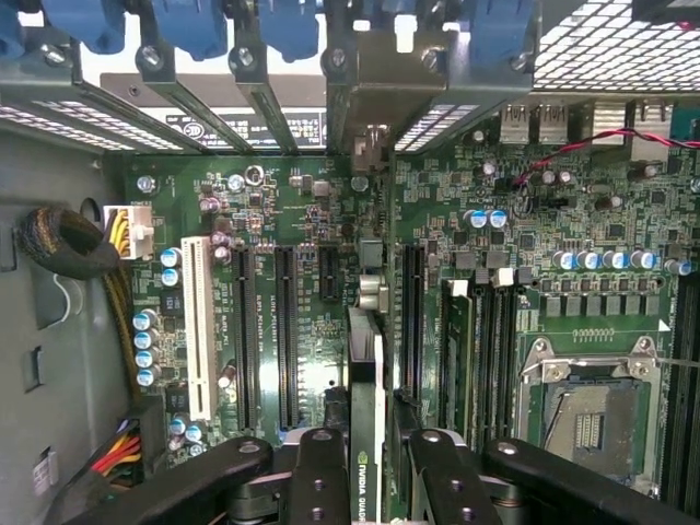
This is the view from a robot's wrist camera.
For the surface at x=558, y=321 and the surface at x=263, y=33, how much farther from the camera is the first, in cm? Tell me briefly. Measured from the camera, the surface at x=558, y=321 sits behind the surface at x=263, y=33 by 13 centimeters.
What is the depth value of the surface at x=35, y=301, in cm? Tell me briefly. The distance between the lens and the surface at x=35, y=301 is 15 centimeters.
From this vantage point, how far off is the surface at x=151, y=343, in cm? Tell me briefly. The estimated depth of the surface at x=151, y=343 from the camera is 20 centimeters.
